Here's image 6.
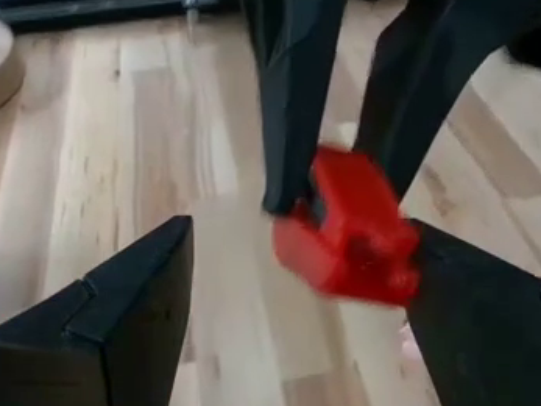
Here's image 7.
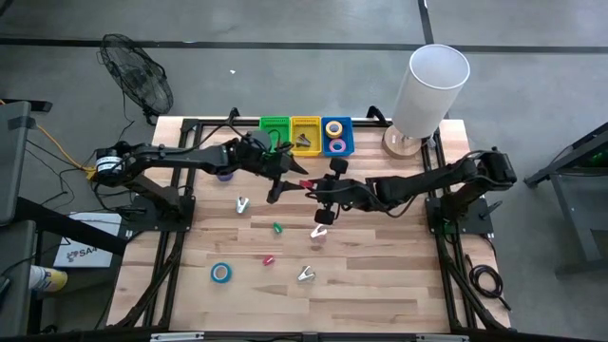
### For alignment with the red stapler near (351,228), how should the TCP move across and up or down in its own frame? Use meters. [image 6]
0.009 m to the right, then 0.011 m up

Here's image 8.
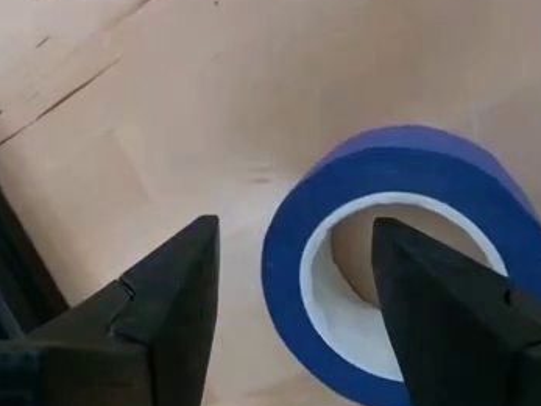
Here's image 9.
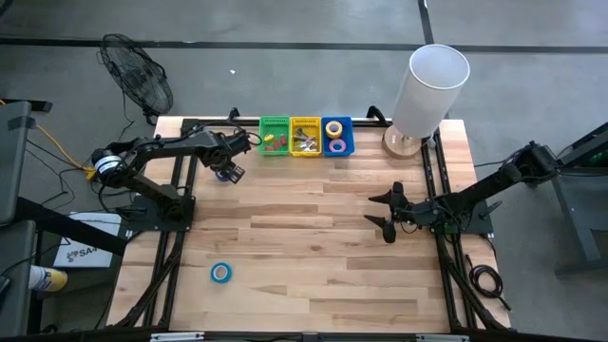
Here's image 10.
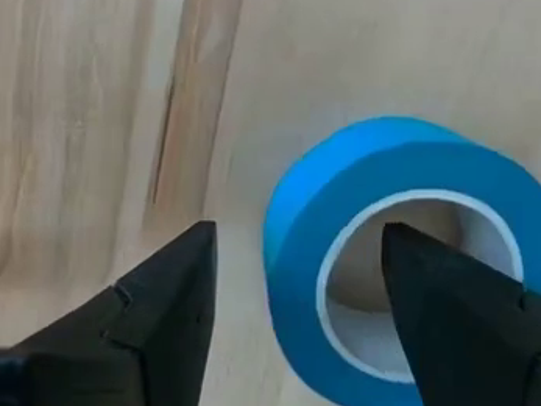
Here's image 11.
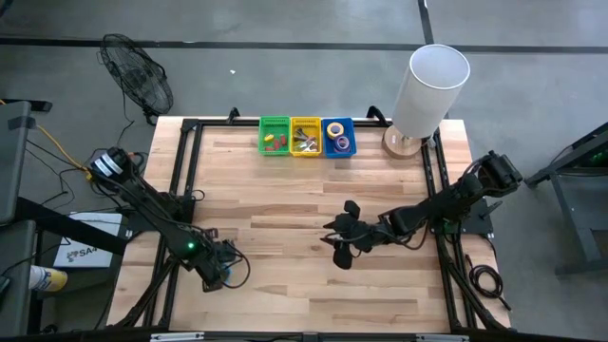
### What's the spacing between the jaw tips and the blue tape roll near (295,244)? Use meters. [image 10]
0.010 m

